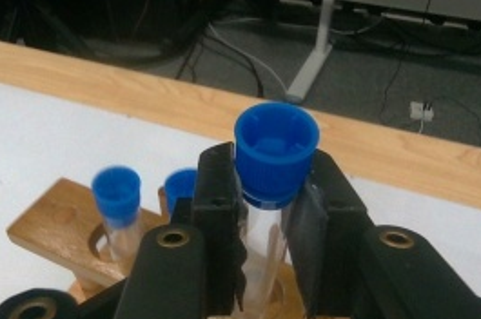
- length the blue cap at pixel column 274, row 127 please
Measure in mm. A rough figure will do.
- 22 millimeters
- Tell me the width of the blue cap at pixel column 274, row 127 in the real world. Measure in mm. A rough figure will do.
- 15 millimeters
- Tell me how far into the scene the blue cap at pixel column 274, row 127 sits, measured from the camera. Measure in mm. A rough figure will do.
- 85 millimeters
